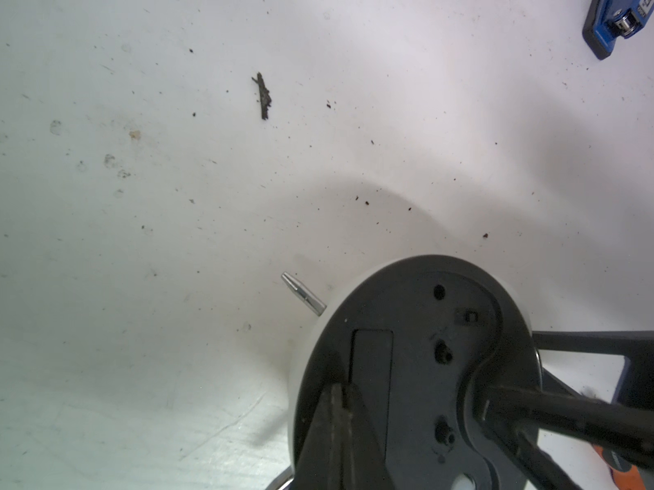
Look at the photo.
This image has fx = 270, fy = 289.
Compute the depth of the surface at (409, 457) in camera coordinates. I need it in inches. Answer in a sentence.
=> In this image, the depth of the surface at (409, 457) is roughly 4.0 in.
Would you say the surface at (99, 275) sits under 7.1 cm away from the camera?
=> no
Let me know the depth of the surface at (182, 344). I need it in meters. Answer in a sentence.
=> The estimated depth of the surface at (182, 344) from the camera is 0.130 m.
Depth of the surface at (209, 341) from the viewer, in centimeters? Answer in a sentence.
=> The z-distance from the camera to the surface at (209, 341) is 13.4 cm.
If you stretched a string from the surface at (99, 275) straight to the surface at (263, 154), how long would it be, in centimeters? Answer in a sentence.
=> In the real scene, the surface at (99, 275) and the surface at (263, 154) are separated by 8.8 cm, point to point.
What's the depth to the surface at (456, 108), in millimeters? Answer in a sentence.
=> The camera is separated from the surface at (456, 108) by 191 mm.
